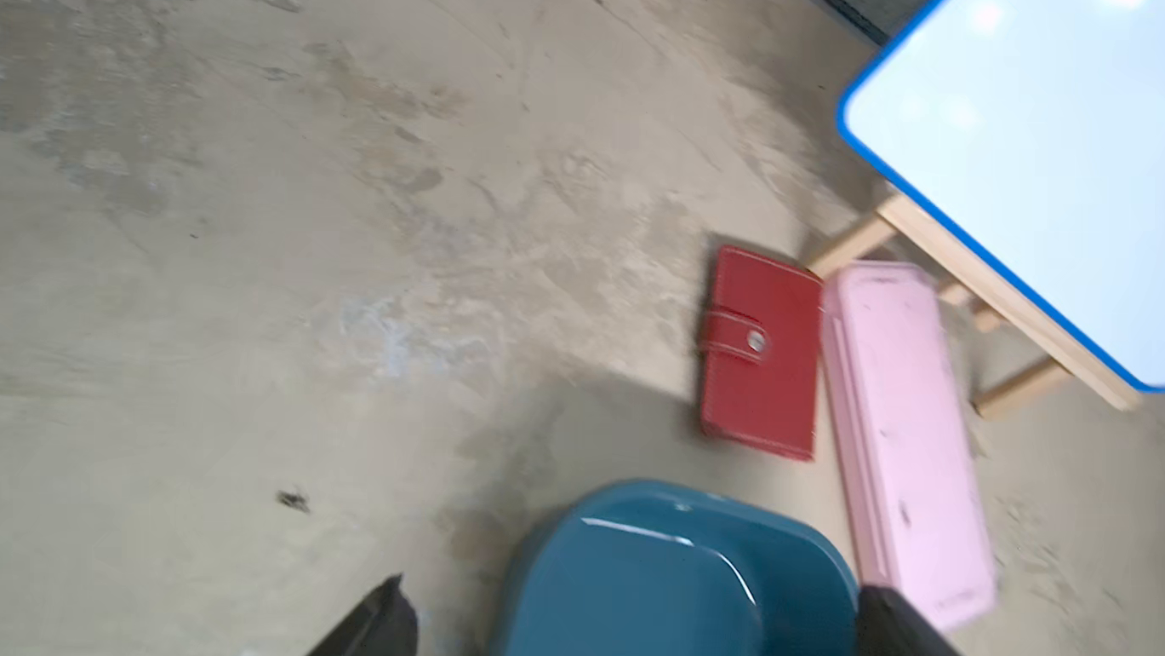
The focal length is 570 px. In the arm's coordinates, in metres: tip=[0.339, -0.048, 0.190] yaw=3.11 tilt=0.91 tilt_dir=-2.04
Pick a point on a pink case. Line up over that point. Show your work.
Pink case: pixel (896, 403)
Where the gripper would land: (450, 549)
Error right in the image ≈ 0.236 m
Error up in the image ≈ 0.066 m
Image right, in the arm's axes = (cos(yaw), sin(yaw)) = (cos(3.11), sin(3.11)) = (-1.000, 0.032)
Image up, in the arm's axes = (-sin(yaw), cos(yaw)) = (-0.032, -1.000)
Move = error right × image right + error up × image up = 0.236 × (-1.000, 0.032) + 0.066 × (-0.032, -1.000) = (-0.238, -0.058) m
New position = tip + move = (0.339, -0.048) + (-0.238, -0.058) = (0.101, -0.106) m
Length of the move = √((-0.238)² + (-0.058)²) = 0.245 m
Lined up before moving (within 0.02 m)? 0.245 ≥ 0.02, so no
